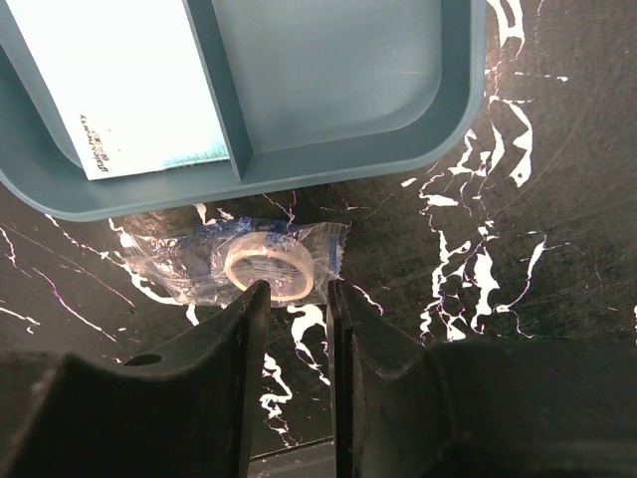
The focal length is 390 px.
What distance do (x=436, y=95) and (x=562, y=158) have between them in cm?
5.9

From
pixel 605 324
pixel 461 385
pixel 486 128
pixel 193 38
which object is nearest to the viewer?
pixel 461 385

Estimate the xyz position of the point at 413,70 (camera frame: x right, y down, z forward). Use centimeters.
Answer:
(3.2, -5.9, 13.3)

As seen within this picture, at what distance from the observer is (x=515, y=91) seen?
13.7 cm

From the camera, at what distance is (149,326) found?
0.201 metres

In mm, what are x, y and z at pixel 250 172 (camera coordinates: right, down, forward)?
(-24, -24, 134)

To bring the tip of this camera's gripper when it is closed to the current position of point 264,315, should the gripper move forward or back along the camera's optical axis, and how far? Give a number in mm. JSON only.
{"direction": "back", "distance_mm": 22}

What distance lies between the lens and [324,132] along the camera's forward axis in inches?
5.70

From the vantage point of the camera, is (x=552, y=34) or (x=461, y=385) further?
(x=552, y=34)

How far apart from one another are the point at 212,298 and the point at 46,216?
7.9cm

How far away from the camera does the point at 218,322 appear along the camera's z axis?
0.098 metres

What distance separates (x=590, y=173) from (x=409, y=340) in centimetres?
12.1

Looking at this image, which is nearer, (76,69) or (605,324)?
(76,69)

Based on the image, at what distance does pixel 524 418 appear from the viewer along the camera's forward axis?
3.0cm

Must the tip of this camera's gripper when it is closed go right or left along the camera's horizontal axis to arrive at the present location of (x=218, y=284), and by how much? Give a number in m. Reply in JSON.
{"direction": "left", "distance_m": 0.036}

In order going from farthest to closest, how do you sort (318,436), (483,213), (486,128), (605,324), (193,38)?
(318,436) → (605,324) → (483,213) → (486,128) → (193,38)

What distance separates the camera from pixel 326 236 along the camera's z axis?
0.145 m

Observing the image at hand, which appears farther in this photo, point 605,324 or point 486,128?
point 605,324

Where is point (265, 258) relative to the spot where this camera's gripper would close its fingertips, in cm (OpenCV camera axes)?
(-1.4, -1.0, 1.1)

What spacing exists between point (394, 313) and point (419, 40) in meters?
0.122

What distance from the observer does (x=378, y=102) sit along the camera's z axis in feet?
0.455

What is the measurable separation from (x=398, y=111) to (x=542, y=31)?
0.052 meters

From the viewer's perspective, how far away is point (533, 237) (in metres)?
0.171

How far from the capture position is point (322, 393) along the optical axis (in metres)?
0.230

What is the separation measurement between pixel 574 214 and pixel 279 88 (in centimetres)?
13.2

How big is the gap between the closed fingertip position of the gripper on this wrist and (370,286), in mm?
49

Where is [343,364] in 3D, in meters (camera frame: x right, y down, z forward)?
(0.005, 0.026, 0.083)
